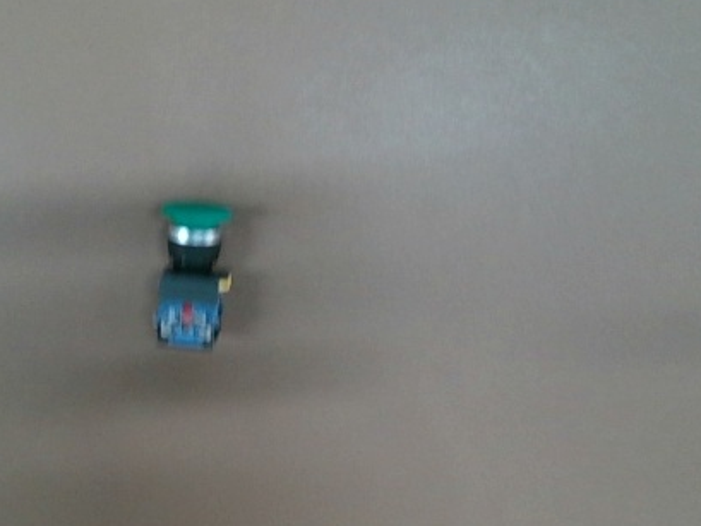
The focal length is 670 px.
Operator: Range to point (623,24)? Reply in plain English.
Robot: It's 0.375 m away.
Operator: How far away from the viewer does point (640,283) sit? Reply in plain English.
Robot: 0.398 m.
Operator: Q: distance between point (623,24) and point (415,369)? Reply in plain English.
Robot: Best guess: 0.220 m.
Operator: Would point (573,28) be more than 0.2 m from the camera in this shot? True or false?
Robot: True
